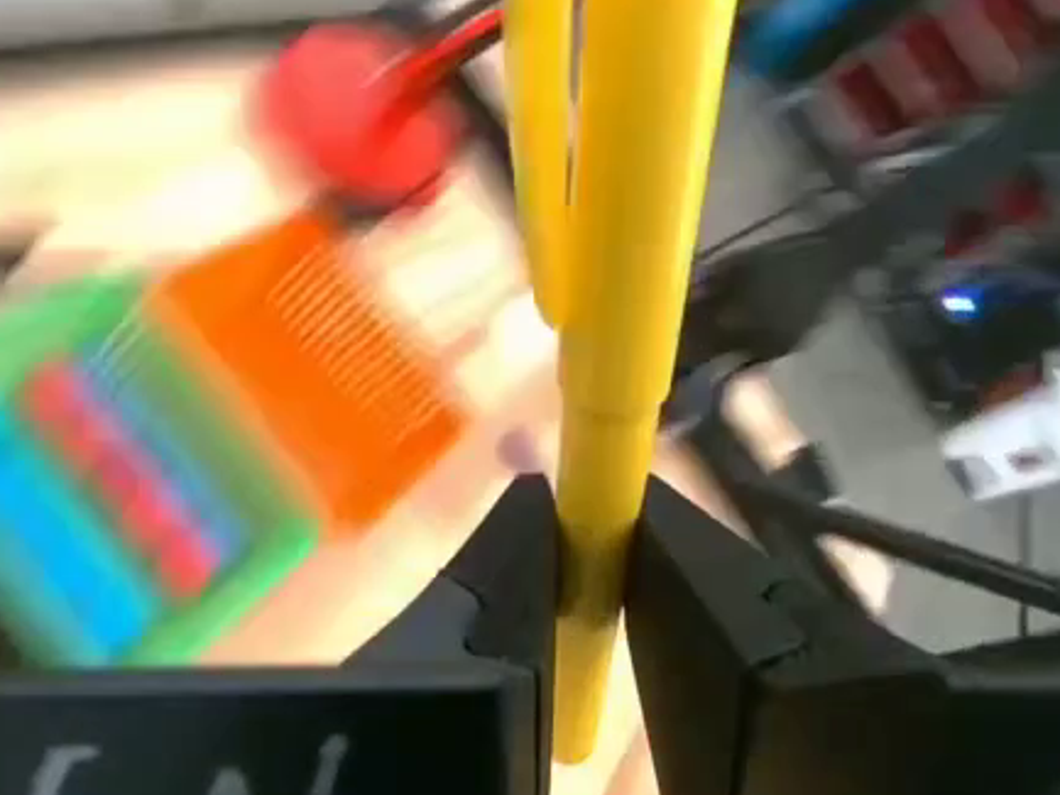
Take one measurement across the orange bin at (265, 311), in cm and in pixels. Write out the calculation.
Real span ≈ 15.4 cm
Edge pixels: (224, 249), (423, 470)
Span in pixels = √((423 − 224)² + (470 − 249)²) = 297 px
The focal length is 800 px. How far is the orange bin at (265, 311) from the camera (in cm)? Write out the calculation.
Distance = focal length × real span ÷ span in pixels = 800 × 15.4 ÷ 297 = 41.5 cm
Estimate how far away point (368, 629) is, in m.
0.42
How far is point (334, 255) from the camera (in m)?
0.44
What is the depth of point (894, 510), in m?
2.99
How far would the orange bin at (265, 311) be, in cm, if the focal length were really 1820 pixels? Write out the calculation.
Distance = focal length × real span ÷ span in pixels = 1820 × 15.4 ÷ 297 = 94.4 cm
